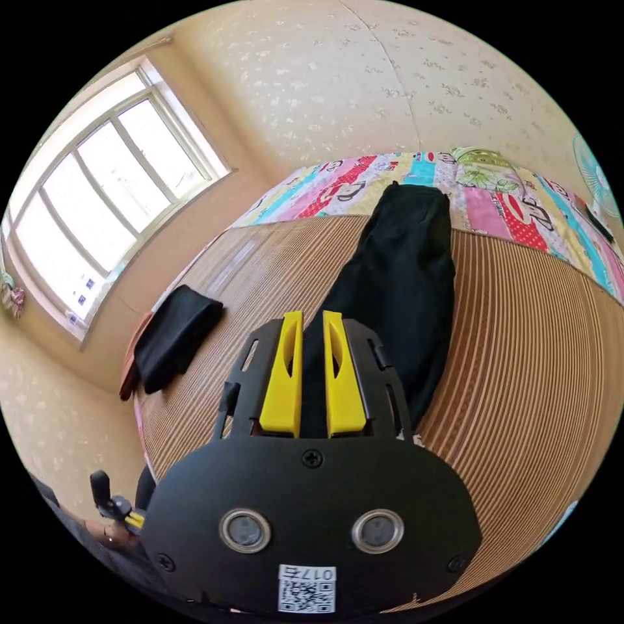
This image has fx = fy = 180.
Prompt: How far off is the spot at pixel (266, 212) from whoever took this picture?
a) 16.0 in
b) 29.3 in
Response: b) 29.3 in

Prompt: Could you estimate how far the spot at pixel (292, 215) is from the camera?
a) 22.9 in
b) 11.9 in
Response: a) 22.9 in

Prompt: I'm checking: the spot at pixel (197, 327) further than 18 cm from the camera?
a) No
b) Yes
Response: b) Yes

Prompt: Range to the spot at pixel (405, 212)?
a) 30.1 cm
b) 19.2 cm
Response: a) 30.1 cm

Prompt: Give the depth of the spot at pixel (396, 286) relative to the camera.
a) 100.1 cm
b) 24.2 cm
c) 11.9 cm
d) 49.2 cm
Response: b) 24.2 cm

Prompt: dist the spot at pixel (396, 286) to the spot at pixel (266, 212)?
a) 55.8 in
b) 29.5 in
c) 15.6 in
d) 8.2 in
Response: b) 29.5 in

